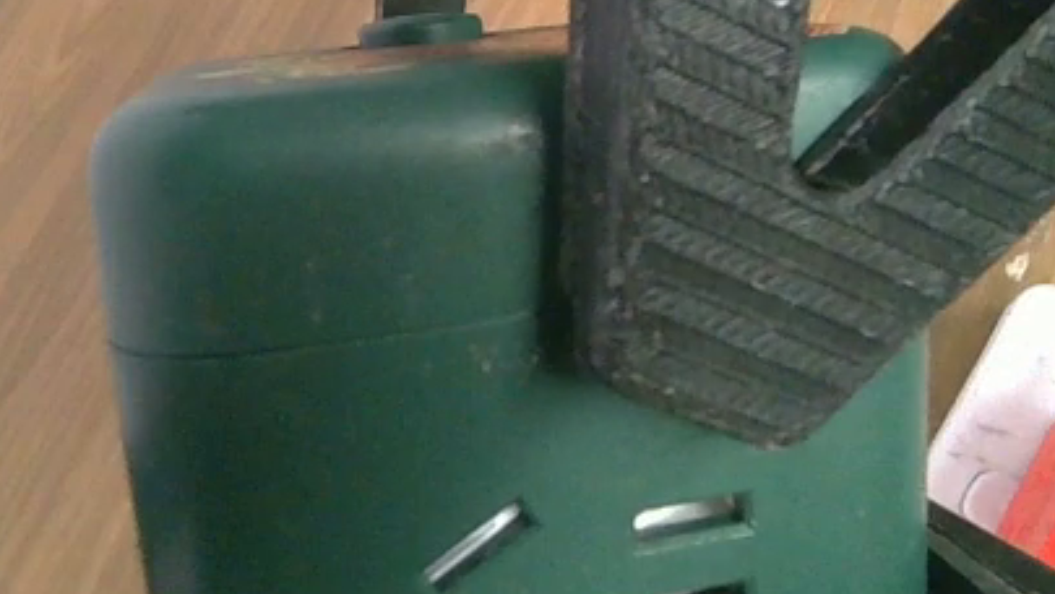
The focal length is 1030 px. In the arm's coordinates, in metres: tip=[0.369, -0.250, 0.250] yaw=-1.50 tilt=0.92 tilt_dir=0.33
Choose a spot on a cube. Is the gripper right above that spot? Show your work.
Cube: at (352, 412)
Where the gripper would land: (407, 557)
Gap right in the picture ≈ 0.009 m, ignoring height (the point only appears left of the landing spot because of the viewpoint)
Gap up in the picture ≈ 0.005 m
Picture right, in the arm's axes = (cos(yaw), sin(yaw)) = (cos(-1.50), sin(-1.50)) = (0.071, -0.997)
Picture up, in the arm's axes = (-sin(yaw), cos(yaw)) = (0.997, 0.071)
Move = gap right · picture right + gap up · picture up = 0.009 · (0.071, -0.997) + 0.005 · (0.997, 0.071) = (0.006, -0.009) m
New position = tip + move = (0.369, -0.250) + (0.006, -0.009) = (0.375, -0.259) m
Distance to move = √(0.006² + (-0.009)²) = 0.011 m
Lined up (within 0.02 m)? 0.011 < 0.02, so yes
